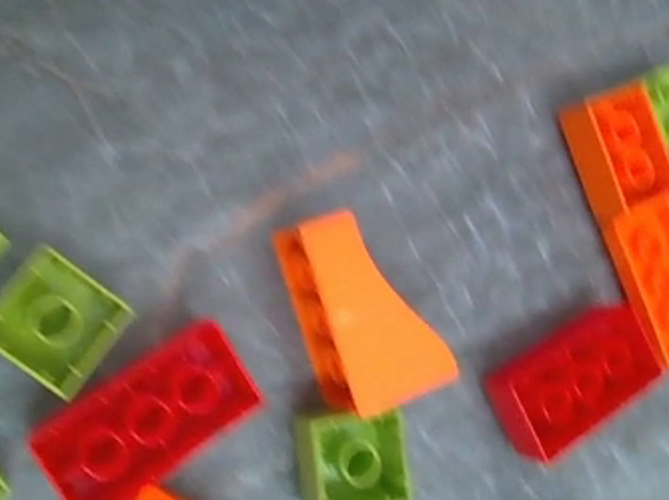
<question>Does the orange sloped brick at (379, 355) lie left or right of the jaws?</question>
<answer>Going by the photo, right.</answer>
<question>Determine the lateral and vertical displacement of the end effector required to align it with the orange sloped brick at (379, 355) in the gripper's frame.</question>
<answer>You'd move 1.5 cm right and 9.2 cm down.</answer>
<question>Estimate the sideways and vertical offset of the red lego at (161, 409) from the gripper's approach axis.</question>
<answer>You'd move 5.2 cm left and 9.8 cm down.</answer>
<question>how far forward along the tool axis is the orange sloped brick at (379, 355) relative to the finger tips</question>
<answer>Approximately 13.1 cm.</answer>
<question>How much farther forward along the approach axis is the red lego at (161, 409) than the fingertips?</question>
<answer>Still 11.2 cm.</answer>
